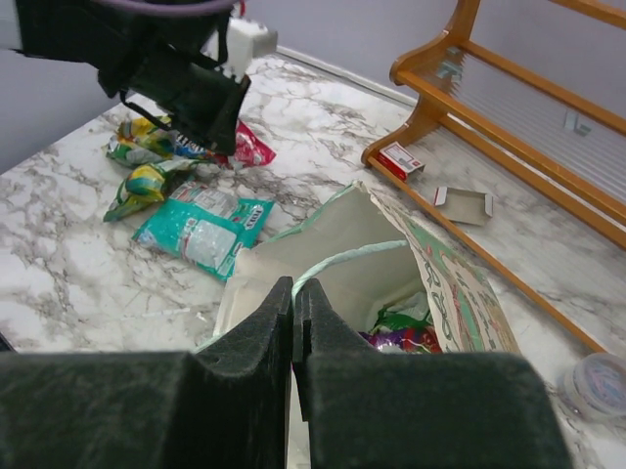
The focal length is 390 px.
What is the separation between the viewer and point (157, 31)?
0.333 meters

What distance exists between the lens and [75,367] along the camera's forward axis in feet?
0.109

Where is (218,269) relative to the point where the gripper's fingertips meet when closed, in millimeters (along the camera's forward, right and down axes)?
(359, -120, 25)

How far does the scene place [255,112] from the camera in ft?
2.410

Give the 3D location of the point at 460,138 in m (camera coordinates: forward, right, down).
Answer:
(0.668, 0.253, -0.171)

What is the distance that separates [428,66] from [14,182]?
701 mm

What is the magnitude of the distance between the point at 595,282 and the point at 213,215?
0.520 metres

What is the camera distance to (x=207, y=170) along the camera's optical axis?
0.650 metres

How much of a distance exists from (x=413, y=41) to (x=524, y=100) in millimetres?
269

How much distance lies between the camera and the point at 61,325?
49.5 cm

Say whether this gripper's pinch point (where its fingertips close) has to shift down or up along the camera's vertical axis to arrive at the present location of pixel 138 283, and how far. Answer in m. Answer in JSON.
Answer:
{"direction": "down", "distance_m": 0.047}

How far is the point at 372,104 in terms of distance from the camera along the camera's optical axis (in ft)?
2.420

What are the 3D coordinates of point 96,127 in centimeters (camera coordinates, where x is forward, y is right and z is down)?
(73.0, -41.8, -20.9)

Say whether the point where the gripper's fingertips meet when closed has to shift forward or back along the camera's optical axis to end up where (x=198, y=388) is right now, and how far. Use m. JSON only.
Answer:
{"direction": "back", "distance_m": 0.114}

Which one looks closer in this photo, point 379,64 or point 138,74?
point 138,74

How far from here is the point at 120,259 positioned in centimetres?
55.1

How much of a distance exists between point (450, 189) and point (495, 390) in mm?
578

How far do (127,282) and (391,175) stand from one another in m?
0.412

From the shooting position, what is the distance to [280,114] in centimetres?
73.0

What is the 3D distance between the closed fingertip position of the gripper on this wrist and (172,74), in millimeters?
308

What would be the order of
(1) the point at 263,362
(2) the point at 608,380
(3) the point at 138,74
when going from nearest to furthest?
(1) the point at 263,362 → (3) the point at 138,74 → (2) the point at 608,380

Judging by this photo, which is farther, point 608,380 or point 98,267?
point 98,267

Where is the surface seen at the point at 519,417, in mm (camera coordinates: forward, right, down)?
(31, 17, 15)

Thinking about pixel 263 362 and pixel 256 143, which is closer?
pixel 263 362

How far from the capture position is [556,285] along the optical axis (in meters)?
0.500

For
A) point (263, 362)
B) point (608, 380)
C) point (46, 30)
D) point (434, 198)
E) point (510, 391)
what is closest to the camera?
point (510, 391)

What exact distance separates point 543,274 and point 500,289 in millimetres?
68
